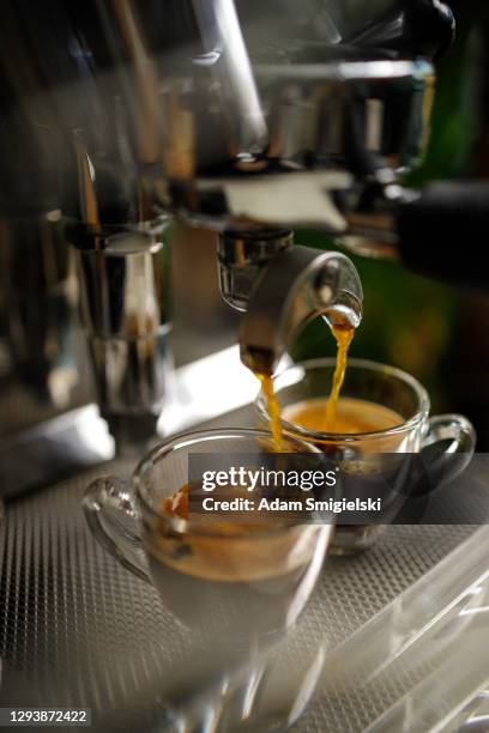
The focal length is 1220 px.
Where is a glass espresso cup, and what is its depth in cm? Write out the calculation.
Pixel: (206, 546)
Edges: (103, 477), (305, 601)
Span in pixels = sqrt((305 - 103)^2 + (601 - 477)^2) = 237 px
True span ≈ 7.7 cm
Depth = focal length * true span / span in pixels = 1220 * 7.7 / 237 = 39.6 cm
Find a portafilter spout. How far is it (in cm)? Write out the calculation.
Pixel: (296, 302)
Edges: (241, 349), (348, 259)
Span in pixels = sqrt((348 - 241)^2 + (349 - 259)^2) = 140 px
True span ≈ 4.2 cm
Depth = focal length * true span / span in pixels = 1220 * 4.2 / 140 = 36.6 cm
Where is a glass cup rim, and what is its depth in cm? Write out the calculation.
Pixel: (193, 440)
Edges: (131, 478), (320, 452)
Span in pixels = sqrt((320 - 131)^2 + (478 - 452)^2) = 191 px
True span ≈ 6.6 cm
Depth = focal length * true span / span in pixels = 1220 * 6.6 / 191 = 42.2 cm
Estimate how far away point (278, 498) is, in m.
0.417
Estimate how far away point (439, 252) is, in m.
0.347
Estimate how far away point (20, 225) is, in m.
0.552
